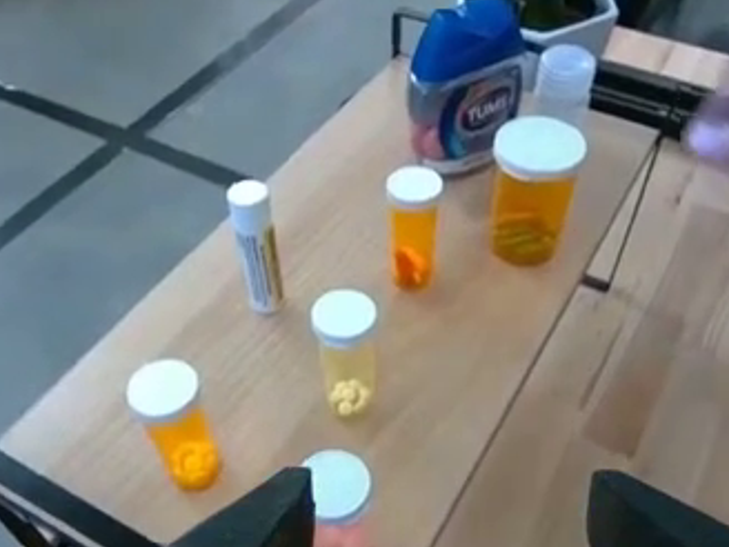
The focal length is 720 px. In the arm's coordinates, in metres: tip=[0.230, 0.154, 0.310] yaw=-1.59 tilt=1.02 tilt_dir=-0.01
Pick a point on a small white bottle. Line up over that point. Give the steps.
Small white bottle: pixel (250, 199)
Spot straight below the gripper: below the image
Offset right in the image ≈ -0.080 m
Offset up in the image ≈ 0.213 m
Image right, in the arm's axes = (cos(yaw), sin(yaw)) = (cos(-1.59), sin(-1.59)) = (-0.019, -1.000)
Image up, in the arm's axes = (-sin(yaw), cos(yaw)) = (1.000, -0.019)
Move = offset right * image right + offset up * image up = -0.080 * (-0.019, -1.000) + 0.213 * (1.000, -0.019) = (0.215, 0.076) m
New position = tip + move = (0.230, 0.154) + (0.215, 0.076) = (0.445, 0.230) m
Distance to move = sqrt(0.215^2 + 0.076^2) = 0.228 m
Lined up before the move (within 0.02 m)? 0.228 >= 0.02, so no
